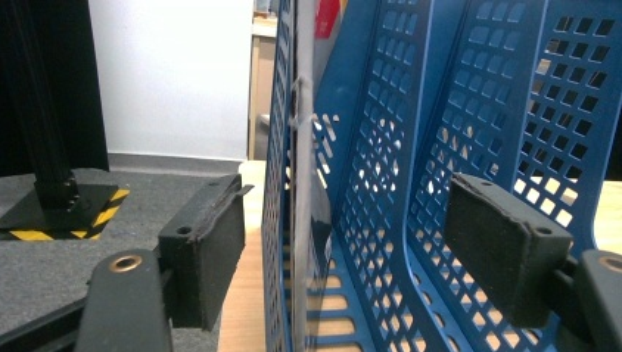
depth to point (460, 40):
0.289 m
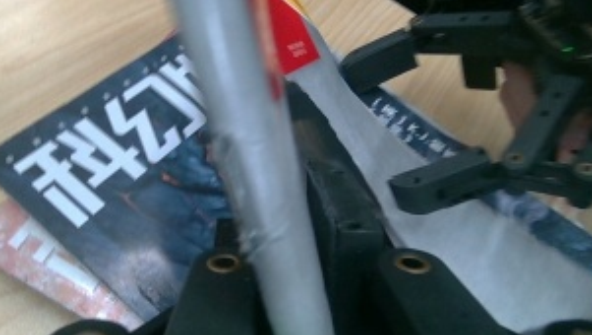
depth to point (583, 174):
0.164 m
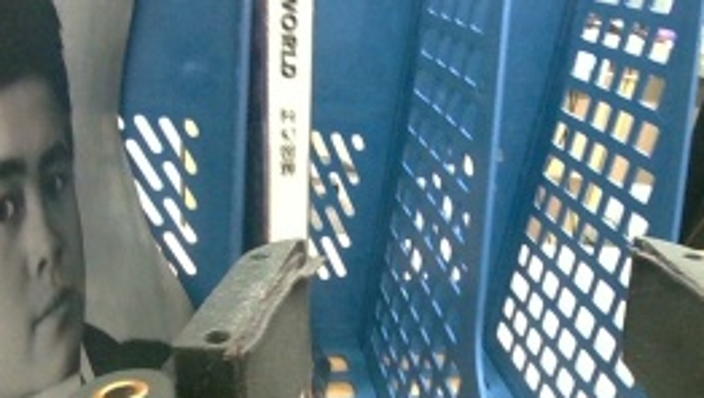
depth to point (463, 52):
0.228 m
